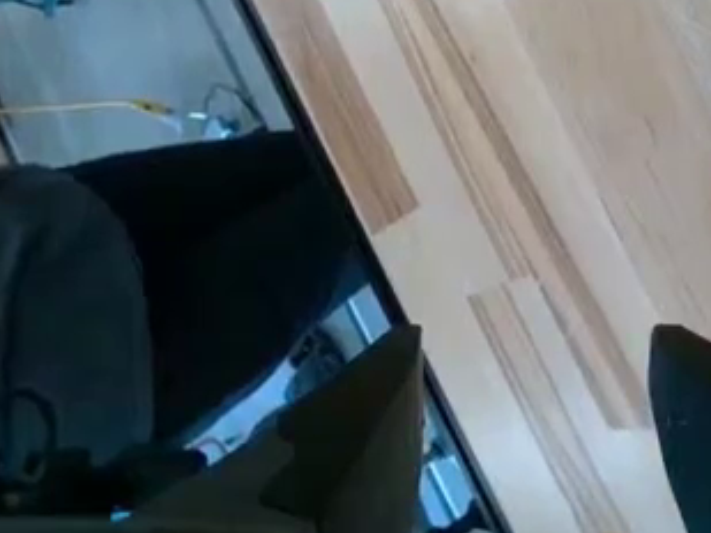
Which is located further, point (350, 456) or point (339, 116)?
point (339, 116)

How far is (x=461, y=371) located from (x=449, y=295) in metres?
0.04

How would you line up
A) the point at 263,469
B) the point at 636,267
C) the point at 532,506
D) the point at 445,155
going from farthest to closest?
the point at 532,506 → the point at 445,155 → the point at 636,267 → the point at 263,469

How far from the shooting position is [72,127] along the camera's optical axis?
328.1cm

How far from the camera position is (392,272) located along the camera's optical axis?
1.029 ft

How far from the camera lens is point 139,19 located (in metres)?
2.92

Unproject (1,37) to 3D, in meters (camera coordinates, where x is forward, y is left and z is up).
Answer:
(3.672, 1.613, 1.065)

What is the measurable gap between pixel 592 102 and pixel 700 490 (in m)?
0.12

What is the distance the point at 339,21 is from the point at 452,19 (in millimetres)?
66

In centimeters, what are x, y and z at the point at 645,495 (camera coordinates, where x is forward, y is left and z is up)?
(22.6, -9.1, -7.2)

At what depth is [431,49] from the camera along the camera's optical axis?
23.0 cm

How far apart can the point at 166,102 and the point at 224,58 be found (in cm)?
72.4

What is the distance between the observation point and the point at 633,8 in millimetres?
160

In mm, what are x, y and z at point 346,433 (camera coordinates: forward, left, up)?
(72, 1, -16)

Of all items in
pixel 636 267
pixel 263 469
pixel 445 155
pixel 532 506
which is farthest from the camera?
pixel 532 506

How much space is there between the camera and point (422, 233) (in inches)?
11.04

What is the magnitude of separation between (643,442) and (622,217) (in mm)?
74

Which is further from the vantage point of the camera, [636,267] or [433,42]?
[433,42]

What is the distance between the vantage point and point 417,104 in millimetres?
250

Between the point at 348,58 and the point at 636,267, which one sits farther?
the point at 348,58

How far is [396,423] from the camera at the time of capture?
0.08m

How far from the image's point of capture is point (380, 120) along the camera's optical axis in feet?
0.90

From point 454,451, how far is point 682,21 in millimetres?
227
